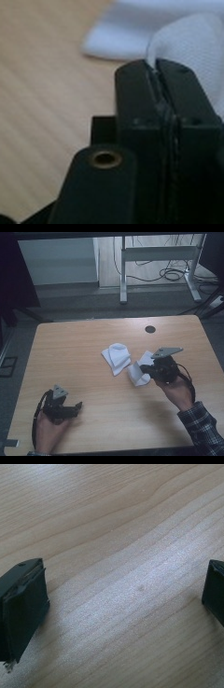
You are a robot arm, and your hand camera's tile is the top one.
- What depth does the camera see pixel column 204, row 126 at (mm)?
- The camera is 76 mm from pixel column 204, row 126.
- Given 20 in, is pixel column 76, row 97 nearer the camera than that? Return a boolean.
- True
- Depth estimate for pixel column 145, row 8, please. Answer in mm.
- About 230 mm from the camera.
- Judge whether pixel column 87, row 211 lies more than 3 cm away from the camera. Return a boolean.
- True
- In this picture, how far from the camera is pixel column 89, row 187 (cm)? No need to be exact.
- Roughly 6 cm from the viewpoint.
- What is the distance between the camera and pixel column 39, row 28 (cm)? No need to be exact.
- That's 26 cm.
